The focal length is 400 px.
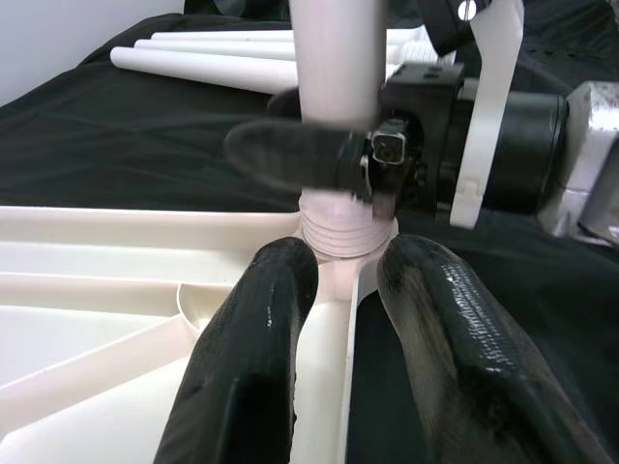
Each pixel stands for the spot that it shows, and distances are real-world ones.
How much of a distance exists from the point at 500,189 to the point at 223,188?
8.58 inches

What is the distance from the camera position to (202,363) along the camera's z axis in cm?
6.2

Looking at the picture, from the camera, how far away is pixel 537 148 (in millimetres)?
143

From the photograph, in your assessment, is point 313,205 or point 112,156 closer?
point 313,205

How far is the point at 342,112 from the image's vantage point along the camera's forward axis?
0.16 meters

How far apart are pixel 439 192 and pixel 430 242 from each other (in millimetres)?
79

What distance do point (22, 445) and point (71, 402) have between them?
0.02 meters

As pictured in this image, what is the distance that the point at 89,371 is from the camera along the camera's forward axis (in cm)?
18.9

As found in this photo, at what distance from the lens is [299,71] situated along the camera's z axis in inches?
6.36

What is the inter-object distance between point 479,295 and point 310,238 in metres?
0.14

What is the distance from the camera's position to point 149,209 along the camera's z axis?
0.30 metres

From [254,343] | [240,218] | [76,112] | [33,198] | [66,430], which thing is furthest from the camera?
[76,112]

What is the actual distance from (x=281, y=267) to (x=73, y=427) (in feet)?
0.56

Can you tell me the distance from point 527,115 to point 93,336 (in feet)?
0.76

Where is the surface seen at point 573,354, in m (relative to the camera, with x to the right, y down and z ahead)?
(0.132, 0.062, 0.196)

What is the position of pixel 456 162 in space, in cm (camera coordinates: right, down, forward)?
(5.6, -2.6, 15.1)

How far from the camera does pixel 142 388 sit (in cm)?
19.1

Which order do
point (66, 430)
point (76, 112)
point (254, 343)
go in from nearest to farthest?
1. point (254, 343)
2. point (66, 430)
3. point (76, 112)

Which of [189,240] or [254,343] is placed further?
[189,240]

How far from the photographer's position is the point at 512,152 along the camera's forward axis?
0.14 m

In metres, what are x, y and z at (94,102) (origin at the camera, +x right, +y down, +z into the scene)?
(-0.255, -0.151, 0.463)

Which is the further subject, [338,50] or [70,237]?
[70,237]

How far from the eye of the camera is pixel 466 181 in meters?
0.15
